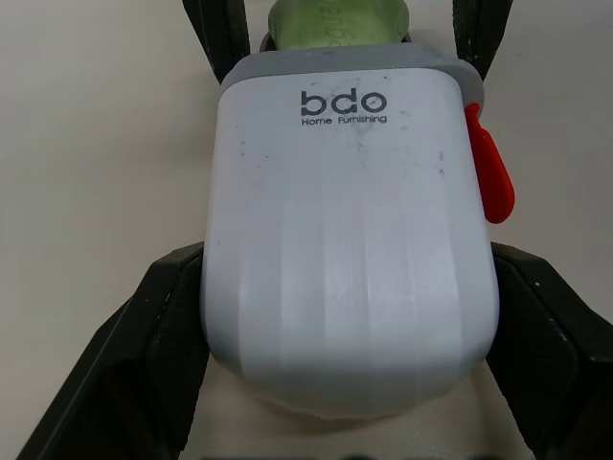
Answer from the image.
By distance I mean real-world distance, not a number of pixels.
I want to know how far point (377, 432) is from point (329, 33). 12 cm
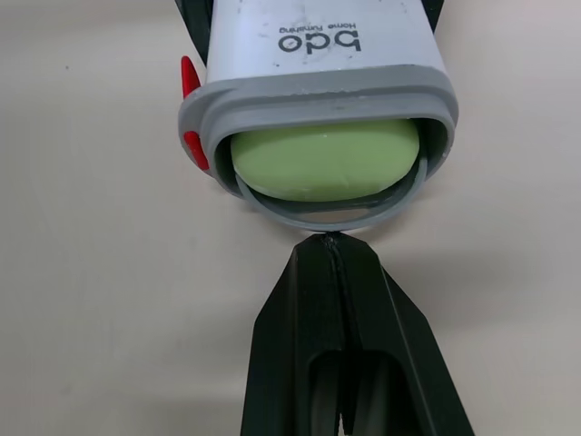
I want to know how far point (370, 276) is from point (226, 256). 5 cm
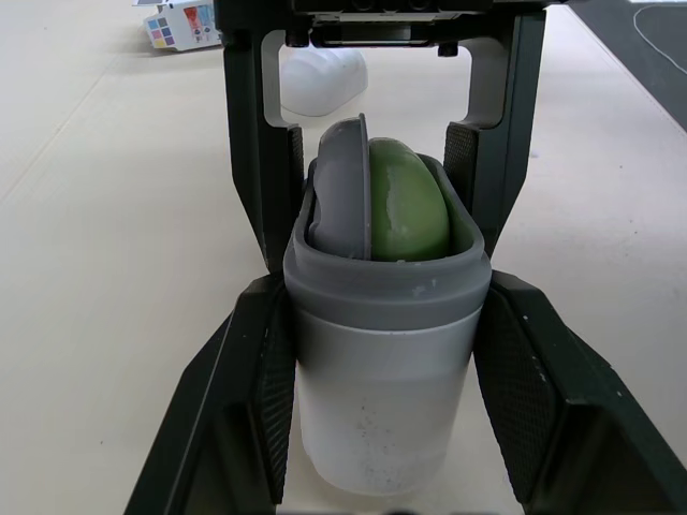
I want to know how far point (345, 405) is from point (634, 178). 23 cm
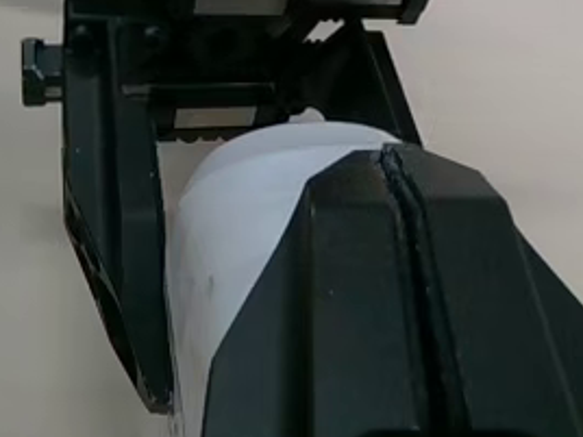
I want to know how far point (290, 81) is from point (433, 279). 11 cm
